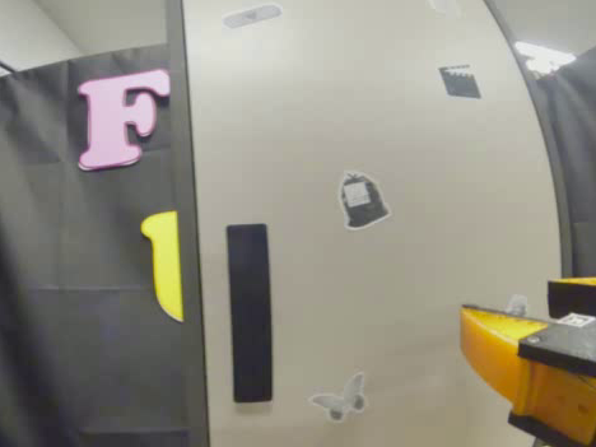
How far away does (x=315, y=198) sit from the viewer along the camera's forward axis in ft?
1.09

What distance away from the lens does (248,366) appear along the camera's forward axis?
0.31 metres

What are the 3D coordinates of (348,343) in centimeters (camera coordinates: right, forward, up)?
(4.5, 32.2, -10.9)

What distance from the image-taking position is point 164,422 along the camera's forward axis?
80.8 centimetres

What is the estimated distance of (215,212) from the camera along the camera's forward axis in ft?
1.04

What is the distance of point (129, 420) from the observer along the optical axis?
790 mm

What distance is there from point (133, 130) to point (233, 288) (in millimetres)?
880

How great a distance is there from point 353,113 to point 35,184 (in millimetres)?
931

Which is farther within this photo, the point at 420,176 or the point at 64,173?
the point at 64,173

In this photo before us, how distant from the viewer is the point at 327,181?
33.5cm

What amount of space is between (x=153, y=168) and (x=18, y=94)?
0.56 metres

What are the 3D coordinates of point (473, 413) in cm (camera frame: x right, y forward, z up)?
(18.8, 33.9, -19.8)

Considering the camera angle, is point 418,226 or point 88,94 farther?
point 88,94

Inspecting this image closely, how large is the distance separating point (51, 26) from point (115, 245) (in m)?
2.28

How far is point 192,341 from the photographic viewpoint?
307 millimetres

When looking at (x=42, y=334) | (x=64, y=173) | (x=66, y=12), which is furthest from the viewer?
(x=66, y=12)

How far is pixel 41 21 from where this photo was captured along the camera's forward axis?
6.353 ft

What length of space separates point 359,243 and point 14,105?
117.8 cm

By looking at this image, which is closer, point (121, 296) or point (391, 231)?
point (391, 231)

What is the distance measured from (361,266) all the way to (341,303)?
0.04 meters

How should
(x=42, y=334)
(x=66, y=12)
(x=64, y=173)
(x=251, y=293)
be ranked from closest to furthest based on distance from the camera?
(x=251, y=293)
(x=42, y=334)
(x=64, y=173)
(x=66, y=12)

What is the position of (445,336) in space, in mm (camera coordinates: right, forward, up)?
(138, 339, -108)

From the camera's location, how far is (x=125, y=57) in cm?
108.5
